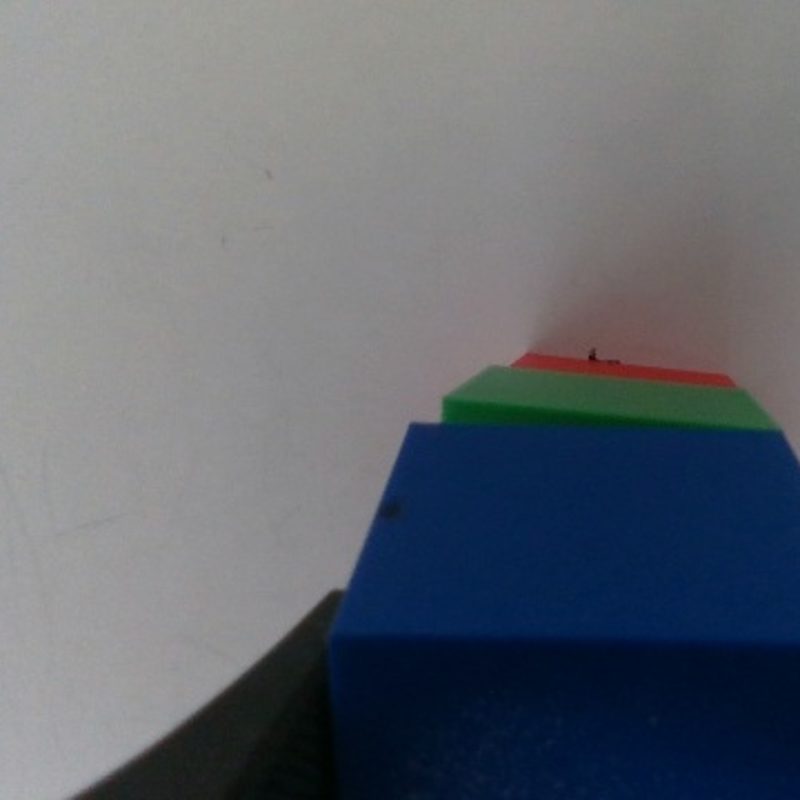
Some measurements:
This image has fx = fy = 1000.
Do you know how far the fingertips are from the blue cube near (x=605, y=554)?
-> 13 mm.
